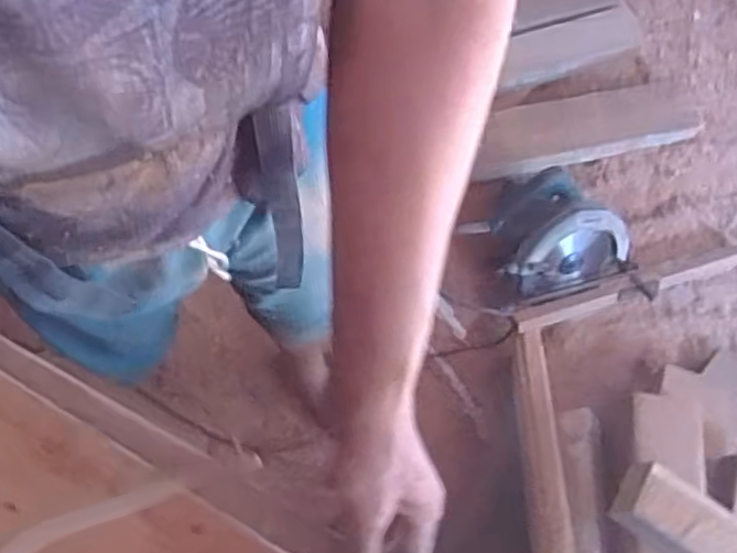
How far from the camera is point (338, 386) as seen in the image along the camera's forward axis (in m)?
0.412

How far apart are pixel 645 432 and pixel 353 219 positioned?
76.3 centimetres

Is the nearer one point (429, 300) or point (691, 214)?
point (429, 300)

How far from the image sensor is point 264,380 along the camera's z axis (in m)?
1.223

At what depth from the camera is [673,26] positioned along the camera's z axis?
4.630ft

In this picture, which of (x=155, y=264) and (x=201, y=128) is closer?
(x=201, y=128)

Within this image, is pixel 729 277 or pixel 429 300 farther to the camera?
pixel 729 277

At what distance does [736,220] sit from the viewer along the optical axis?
1.292 m

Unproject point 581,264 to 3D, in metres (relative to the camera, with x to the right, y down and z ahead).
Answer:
(0.350, -0.015, 1.182)

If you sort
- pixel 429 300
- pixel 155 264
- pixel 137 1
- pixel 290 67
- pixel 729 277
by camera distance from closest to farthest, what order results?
pixel 137 1
pixel 290 67
pixel 429 300
pixel 155 264
pixel 729 277

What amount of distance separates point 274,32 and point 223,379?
3.233ft

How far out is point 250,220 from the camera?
1.933ft

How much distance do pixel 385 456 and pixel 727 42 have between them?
4.382ft

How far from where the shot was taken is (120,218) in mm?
433

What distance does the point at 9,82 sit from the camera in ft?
0.891

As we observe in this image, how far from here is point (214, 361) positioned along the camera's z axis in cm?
122.7

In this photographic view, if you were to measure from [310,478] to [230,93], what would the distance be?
92.8 cm

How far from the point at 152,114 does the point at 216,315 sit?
989 mm

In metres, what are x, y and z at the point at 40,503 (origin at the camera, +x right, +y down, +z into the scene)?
(-0.194, 0.135, 0.399)

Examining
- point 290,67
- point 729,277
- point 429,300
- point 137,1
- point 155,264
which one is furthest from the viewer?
point 729,277

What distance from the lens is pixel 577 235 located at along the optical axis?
117.2 centimetres

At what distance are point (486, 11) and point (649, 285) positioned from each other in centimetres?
97.2

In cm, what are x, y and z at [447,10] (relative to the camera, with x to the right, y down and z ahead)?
(3.4, -11.5, 32.1)
